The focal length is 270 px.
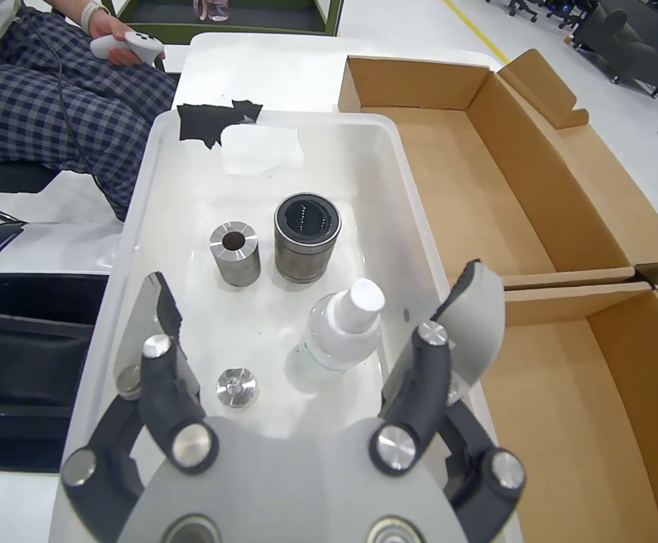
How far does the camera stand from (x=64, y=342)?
0.465m

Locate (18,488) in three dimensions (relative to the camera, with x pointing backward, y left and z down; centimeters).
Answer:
(-30.2, 42.7, 30.4)

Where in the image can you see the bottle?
[344,330]

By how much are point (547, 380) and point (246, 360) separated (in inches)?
10.64

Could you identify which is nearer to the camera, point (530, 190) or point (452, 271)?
point (452, 271)

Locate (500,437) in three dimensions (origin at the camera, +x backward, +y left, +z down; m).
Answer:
(-0.225, -0.138, 0.134)

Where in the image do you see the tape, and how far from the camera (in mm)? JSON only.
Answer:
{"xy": [212, 123], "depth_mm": 210}

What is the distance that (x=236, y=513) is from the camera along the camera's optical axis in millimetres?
48

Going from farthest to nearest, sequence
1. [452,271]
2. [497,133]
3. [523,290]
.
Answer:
1. [497,133]
2. [452,271]
3. [523,290]

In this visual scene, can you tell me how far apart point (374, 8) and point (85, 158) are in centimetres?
282.7

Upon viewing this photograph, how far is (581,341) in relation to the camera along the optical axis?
27.6cm

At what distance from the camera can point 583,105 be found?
2.008 meters

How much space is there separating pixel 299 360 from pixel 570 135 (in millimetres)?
595

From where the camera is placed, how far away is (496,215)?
1.094 ft

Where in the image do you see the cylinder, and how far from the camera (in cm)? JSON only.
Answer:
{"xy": [233, 254], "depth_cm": 20.6}

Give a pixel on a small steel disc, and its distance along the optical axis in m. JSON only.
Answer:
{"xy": [235, 386], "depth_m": 0.172}

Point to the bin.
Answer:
(407, 156)

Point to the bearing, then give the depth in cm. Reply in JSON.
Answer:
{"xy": [306, 243], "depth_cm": 19.6}

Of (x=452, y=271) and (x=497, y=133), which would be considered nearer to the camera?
(x=452, y=271)

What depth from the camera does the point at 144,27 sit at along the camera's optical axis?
2.195ft

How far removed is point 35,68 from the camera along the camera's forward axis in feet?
1.253

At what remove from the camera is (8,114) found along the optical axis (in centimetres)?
33.2

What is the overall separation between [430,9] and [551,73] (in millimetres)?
3016
